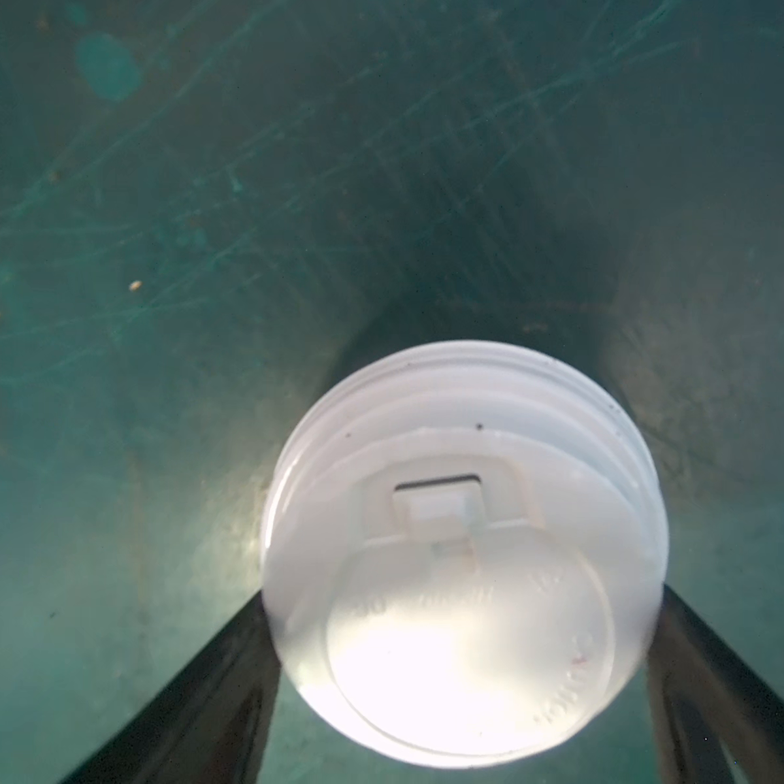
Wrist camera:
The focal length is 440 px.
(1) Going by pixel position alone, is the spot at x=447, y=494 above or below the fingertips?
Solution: Above.
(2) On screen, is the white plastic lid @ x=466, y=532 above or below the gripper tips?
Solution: Above.
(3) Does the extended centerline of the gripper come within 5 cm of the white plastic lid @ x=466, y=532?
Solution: Yes.
